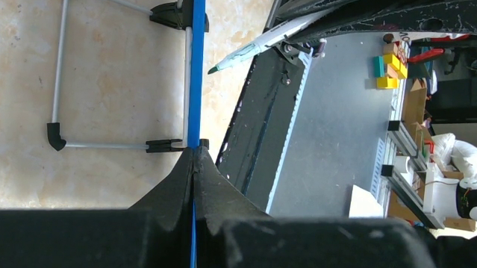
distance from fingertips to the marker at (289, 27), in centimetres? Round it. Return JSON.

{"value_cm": 10}

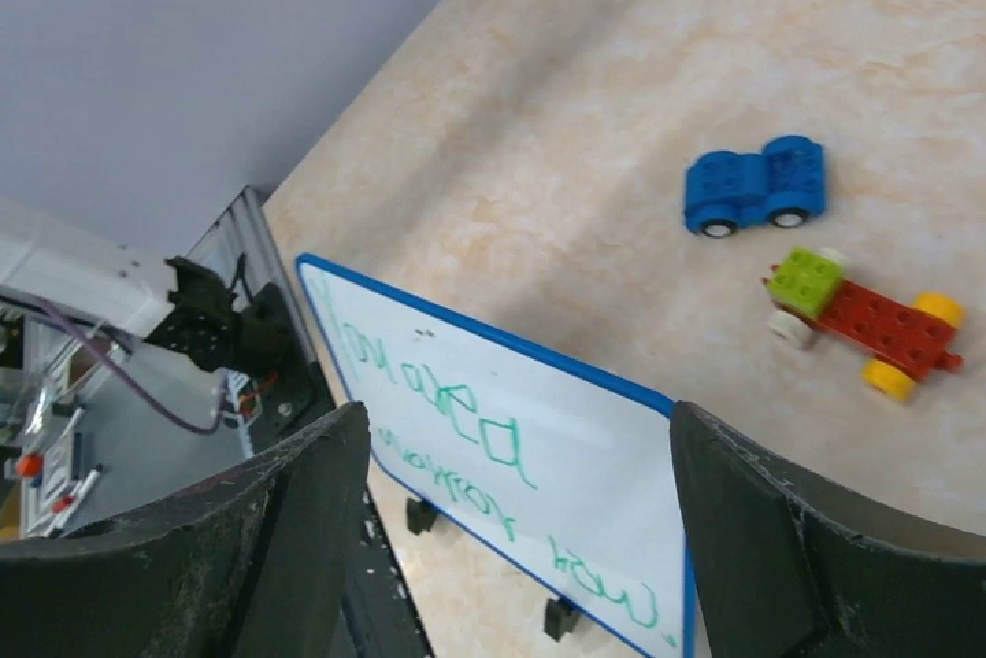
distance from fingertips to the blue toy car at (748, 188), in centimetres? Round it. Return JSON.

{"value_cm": 31}

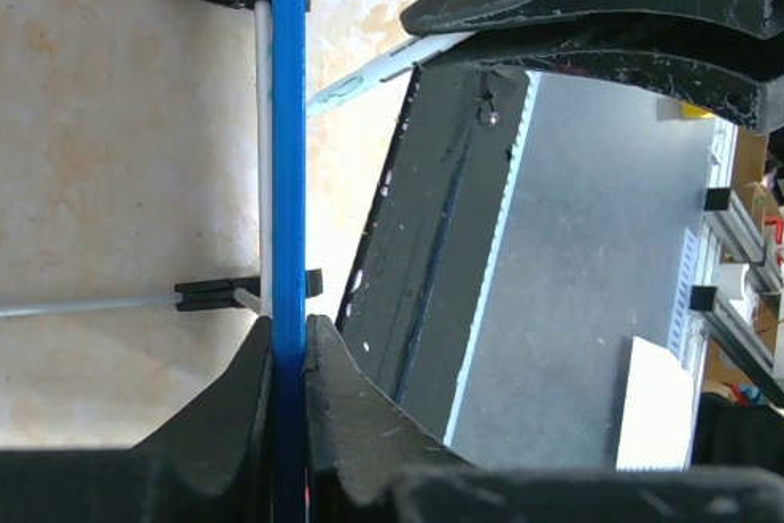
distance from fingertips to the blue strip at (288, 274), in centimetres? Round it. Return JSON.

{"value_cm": 3}

